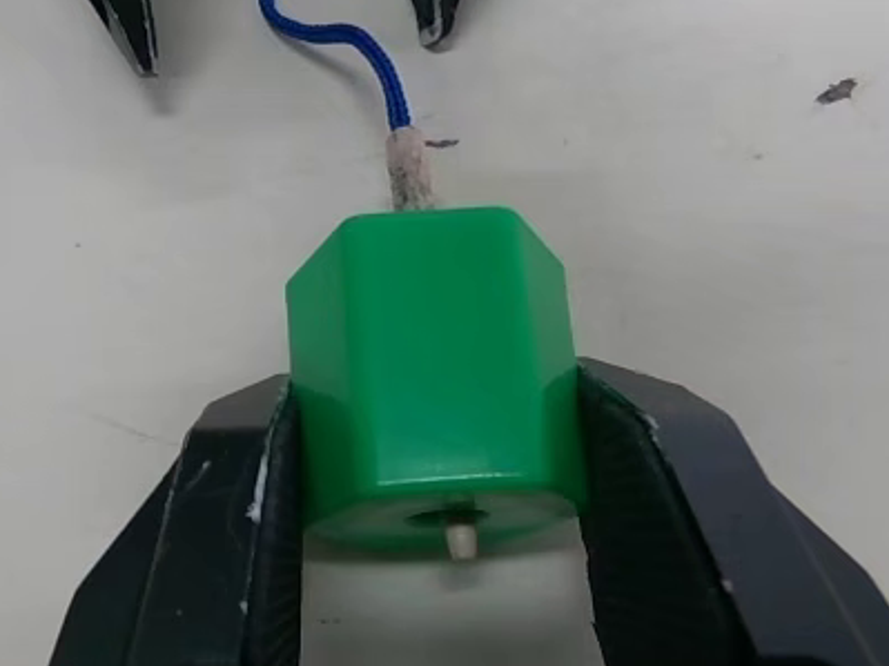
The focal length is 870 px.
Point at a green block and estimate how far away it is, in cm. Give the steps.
Location: (431, 326)
Edges: (295, 391), (575, 370)
Size in the image = √((575 − 295)² + (391 − 370)²) = 281 px
True size ≈ 2.9 cm
Distance from the camera = focal length × true size ÷ size in the image = 870 × 2.9 ÷ 281 = 9.0 cm
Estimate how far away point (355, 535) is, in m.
0.089
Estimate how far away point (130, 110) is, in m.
0.123
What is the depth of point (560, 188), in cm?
11.4
